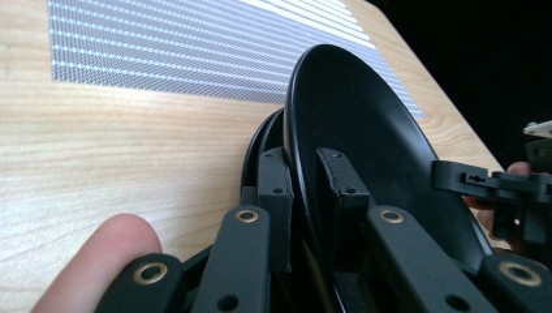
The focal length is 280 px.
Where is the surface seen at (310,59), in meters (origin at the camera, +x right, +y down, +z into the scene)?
(0.021, -0.060, 0.175)

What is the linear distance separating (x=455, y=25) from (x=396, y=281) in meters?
1.445

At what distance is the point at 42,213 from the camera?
0.117 m

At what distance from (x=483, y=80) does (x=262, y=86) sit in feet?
3.940

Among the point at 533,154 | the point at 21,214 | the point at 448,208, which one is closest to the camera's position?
the point at 21,214

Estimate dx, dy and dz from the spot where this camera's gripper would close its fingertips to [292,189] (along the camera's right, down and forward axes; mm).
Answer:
(-4, 3, -24)

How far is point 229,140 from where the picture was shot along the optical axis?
195 millimetres

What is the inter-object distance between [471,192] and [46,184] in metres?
0.274

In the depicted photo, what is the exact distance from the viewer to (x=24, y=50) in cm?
15.0

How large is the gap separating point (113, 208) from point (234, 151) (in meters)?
0.081

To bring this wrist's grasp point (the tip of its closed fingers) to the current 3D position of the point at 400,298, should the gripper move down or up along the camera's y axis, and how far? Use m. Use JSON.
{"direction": "down", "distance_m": 0.018}

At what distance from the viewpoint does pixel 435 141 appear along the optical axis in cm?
40.5

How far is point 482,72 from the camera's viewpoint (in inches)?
43.10

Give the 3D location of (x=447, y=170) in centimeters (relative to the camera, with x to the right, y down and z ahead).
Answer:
(13.7, 1.1, 22.6)

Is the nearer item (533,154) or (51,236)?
(51,236)

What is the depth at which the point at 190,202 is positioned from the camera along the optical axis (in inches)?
6.10

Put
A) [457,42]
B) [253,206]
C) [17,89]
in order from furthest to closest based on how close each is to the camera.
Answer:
[457,42], [17,89], [253,206]

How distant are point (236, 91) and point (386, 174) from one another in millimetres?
131

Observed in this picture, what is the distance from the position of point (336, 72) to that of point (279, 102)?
66mm

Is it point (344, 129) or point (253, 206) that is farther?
point (344, 129)

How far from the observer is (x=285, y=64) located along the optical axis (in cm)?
29.2

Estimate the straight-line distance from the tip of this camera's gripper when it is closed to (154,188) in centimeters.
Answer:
8.2

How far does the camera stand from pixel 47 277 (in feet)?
0.352

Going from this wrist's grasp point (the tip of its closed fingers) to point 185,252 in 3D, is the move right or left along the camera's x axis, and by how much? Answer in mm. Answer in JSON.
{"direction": "left", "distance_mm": 54}

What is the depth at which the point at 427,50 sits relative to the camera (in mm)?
1258

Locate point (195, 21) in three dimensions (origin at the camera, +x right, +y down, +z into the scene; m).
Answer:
(-0.071, -0.119, 0.248)

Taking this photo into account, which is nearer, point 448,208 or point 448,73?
point 448,208
